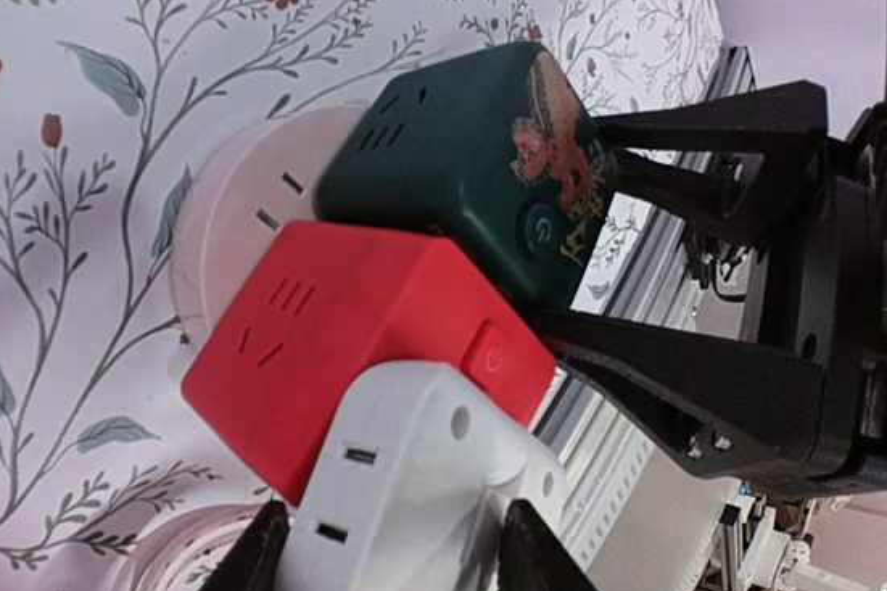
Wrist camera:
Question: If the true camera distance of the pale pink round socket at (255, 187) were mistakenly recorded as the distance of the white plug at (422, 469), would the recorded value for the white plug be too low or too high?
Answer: too high

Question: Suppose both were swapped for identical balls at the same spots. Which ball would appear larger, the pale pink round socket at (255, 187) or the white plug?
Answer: the white plug

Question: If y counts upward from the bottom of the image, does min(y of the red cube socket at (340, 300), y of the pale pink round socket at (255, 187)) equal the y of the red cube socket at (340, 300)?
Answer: yes

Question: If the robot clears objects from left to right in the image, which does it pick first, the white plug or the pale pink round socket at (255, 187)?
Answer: the pale pink round socket

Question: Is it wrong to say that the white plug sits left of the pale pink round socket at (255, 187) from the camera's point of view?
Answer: yes

